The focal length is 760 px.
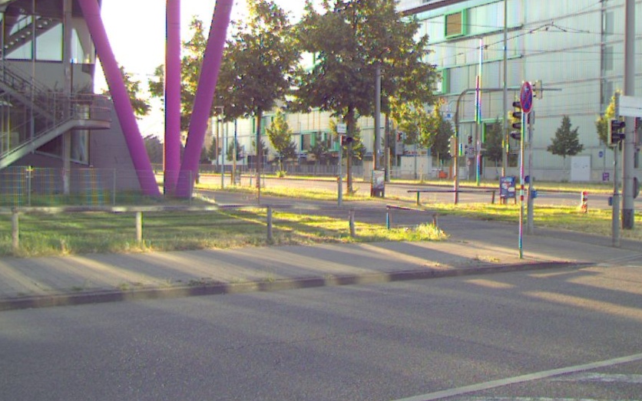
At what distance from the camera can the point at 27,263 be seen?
10935 millimetres

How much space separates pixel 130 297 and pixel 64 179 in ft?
82.2

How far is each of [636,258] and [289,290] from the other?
7.78 m

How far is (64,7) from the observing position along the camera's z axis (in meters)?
32.1

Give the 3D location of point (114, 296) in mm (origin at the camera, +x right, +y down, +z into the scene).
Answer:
(-2562, 1136, 9330)

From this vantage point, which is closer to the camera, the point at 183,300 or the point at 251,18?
the point at 183,300

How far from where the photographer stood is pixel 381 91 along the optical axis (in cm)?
4016

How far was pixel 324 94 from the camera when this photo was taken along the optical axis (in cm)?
4088

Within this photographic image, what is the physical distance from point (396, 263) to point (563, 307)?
3646 mm

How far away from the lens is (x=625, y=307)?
881cm

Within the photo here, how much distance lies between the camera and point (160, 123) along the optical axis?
32.7 m

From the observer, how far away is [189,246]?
43.7 feet

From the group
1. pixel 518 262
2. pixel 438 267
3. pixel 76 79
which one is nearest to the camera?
pixel 438 267

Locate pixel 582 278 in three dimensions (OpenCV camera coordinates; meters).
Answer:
(3.90, 1.12, 11.44)

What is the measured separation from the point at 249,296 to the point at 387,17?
31020mm

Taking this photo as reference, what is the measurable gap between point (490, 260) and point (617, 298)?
369 cm

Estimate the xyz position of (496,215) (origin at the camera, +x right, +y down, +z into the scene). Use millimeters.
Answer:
(5367, 440, 23322)

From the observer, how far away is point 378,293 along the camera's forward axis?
9.66m

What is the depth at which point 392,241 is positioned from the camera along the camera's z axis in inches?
590

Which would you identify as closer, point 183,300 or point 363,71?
point 183,300

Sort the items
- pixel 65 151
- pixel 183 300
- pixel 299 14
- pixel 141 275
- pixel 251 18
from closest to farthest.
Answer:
pixel 183 300, pixel 141 275, pixel 65 151, pixel 299 14, pixel 251 18

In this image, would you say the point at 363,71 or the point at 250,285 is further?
the point at 363,71

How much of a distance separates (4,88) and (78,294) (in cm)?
2318
